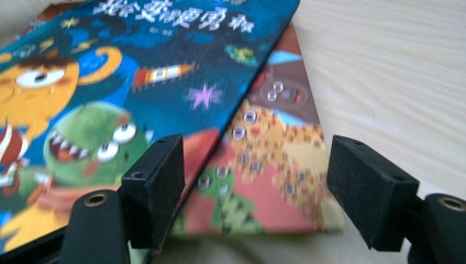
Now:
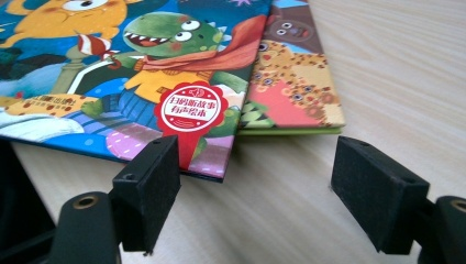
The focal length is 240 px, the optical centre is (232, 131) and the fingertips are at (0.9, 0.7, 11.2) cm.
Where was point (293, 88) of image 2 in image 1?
[285, 176]
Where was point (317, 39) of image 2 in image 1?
[312, 104]
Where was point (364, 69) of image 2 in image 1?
[367, 129]
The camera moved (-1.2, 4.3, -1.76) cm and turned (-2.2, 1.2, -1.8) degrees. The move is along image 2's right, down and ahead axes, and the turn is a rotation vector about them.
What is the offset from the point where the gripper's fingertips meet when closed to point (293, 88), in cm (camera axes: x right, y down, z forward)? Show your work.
Match in image 1: (285, 176)
Lens distortion: small
Without the rotation = (285, 176) rotated by (2.2, -1.2, 1.8) degrees = (278, 168)
Shift in y = 168 - 88 = 80 px
Pixels from centre = 168 - 131 = 37 px
Depth = (focal length * move down - pixels from centre * move ahead) / shift = (240 * 4.3 - 37 * (-1.76)) / 80 = (1032 - (-65.12)) / 80 = 1097.12 / 80 = 13.7 cm
Right of the camera = (x - centre x) * depth / focal length = (293 - 232) * 13.7 / 240 = 3.5 cm
Down from the camera = (y - centre y) * depth / focal length = (88 - 131) * 13.7 / 240 = -2.5 cm
From the fingertips = (right, down, depth) - fingertips = (3.5, -2.5, 13.7) - (0.9, 0.7, 11.2) = (2.6, -3.2, 2.5) cm
Between the fingers? no
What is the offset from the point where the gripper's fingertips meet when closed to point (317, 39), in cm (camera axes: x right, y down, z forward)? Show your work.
Match in image 1: (312, 104)
Lens distortion: small
Without the rotation = (312, 104) rotated by (2.2, -1.2, 1.8) degrees = (308, 97)
Shift in y = 97 - 39 = 58 px
Pixels from centre = 97 - 131 = -34 px
Depth = (focal length * move down - pixels from centre * move ahead) / shift = (240 * 4.3 - (-34) * (-1.76)) / 58 = (1032 - 59.84) / 58 = 972.16 / 58 = 16.8 cm
Right of the camera = (x - centre x) * depth / focal length = (317 - 232) * 16.8 / 240 = 6.0 cm
Down from the camera = (y - centre y) * depth / focal length = (39 - 131) * 16.8 / 240 = -6.4 cm
From the fingertips = (right, down, depth) - fingertips = (6.0, -6.4, 16.8) - (0.9, 0.7, 11.2) = (5.1, -7.1, 5.6) cm
Between the fingers? no
